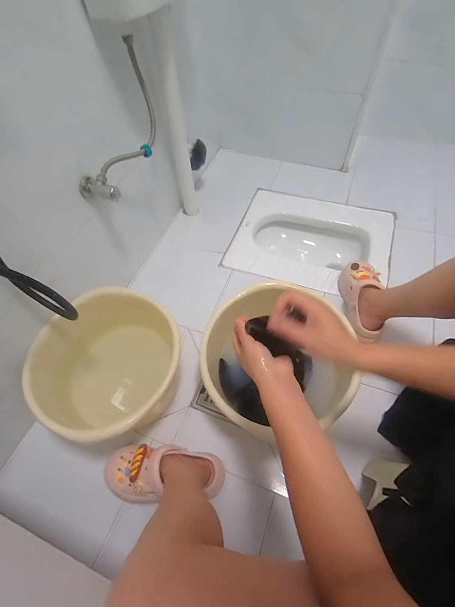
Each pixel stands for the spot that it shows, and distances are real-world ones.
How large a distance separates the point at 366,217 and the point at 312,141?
0.573m

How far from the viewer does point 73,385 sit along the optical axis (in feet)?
2.307

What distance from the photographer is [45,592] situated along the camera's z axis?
322mm

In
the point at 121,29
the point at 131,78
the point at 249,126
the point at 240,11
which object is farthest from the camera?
the point at 249,126

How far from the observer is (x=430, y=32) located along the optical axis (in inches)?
40.79

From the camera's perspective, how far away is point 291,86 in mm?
1184

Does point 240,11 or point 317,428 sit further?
point 240,11

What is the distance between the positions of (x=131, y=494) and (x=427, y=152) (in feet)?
5.743

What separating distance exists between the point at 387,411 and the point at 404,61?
128.4 cm

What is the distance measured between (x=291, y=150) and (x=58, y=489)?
5.224 ft

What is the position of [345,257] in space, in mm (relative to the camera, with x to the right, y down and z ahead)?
(461, -179, 1125)

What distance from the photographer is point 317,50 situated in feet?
3.422

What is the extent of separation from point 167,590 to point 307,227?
3.648ft

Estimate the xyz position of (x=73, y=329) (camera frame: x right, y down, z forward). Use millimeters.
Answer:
(-385, 66, 723)

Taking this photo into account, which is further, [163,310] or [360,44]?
[360,44]

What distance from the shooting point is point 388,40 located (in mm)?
1037

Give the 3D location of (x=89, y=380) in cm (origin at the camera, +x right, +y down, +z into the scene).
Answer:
(-34.8, 19.4, 72.6)

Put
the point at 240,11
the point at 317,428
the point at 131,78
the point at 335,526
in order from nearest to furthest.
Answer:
the point at 335,526, the point at 317,428, the point at 131,78, the point at 240,11

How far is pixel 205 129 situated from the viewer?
136.7 centimetres

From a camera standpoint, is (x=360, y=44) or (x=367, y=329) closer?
(x=367, y=329)

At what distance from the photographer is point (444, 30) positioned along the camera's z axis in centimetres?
102.3

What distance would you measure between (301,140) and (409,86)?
1.485 feet

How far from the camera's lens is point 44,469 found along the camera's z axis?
25.86 inches
